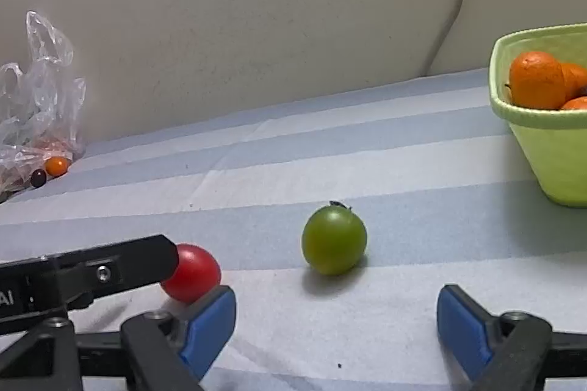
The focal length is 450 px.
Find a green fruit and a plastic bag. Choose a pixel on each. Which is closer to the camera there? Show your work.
Green fruit: at (333, 238), depth ≈ 19.1 cm
Plastic bag: at (28, 112), depth ≈ 53.0 cm
Comparison: 19.1 < 53.0
Answer: green fruit
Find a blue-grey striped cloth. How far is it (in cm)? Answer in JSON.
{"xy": [231, 186], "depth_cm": 32.2}
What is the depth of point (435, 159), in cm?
27.3
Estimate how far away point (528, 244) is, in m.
0.179
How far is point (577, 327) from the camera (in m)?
0.134
